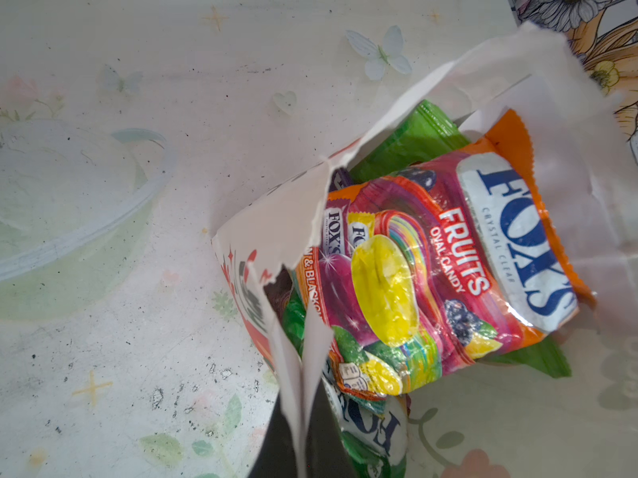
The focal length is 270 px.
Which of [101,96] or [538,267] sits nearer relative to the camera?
[538,267]

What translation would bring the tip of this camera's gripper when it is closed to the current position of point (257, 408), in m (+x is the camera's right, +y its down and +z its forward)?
(-0.063, 0.129, 0.208)

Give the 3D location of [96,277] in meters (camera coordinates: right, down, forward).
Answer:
(-0.231, 0.037, 0.265)

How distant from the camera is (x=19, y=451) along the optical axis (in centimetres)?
23.1

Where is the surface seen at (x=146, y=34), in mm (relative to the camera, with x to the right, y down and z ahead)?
(-212, -235, 310)

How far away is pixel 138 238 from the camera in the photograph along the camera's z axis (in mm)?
282

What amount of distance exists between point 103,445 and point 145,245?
0.600 feet

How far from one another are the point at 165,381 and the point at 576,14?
890 millimetres

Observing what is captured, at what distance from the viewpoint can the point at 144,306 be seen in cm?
27.7

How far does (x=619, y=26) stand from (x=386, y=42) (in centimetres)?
42.5

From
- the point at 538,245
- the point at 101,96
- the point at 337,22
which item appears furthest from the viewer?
the point at 337,22

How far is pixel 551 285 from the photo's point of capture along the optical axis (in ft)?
0.423

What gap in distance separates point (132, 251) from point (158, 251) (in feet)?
0.080

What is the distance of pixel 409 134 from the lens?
0.177 m

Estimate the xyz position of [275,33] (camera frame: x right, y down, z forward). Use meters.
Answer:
(-0.063, -0.271, 0.367)

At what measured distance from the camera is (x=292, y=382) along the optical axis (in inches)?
3.34

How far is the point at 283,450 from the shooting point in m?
0.063

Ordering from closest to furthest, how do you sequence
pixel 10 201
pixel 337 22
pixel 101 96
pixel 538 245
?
pixel 538 245, pixel 10 201, pixel 101 96, pixel 337 22

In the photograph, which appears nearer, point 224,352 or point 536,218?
point 536,218

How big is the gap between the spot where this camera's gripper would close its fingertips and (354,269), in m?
0.062

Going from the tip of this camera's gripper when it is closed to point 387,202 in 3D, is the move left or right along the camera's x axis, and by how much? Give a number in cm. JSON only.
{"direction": "right", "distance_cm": 4.2}

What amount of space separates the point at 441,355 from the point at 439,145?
11.3 cm

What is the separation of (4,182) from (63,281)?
0.361 ft

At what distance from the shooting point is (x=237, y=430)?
293 millimetres

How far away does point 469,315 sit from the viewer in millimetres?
140

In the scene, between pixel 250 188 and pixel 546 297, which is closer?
pixel 546 297

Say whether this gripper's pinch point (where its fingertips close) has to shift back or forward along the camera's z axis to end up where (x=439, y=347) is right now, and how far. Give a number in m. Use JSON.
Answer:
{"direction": "forward", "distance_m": 0.048}
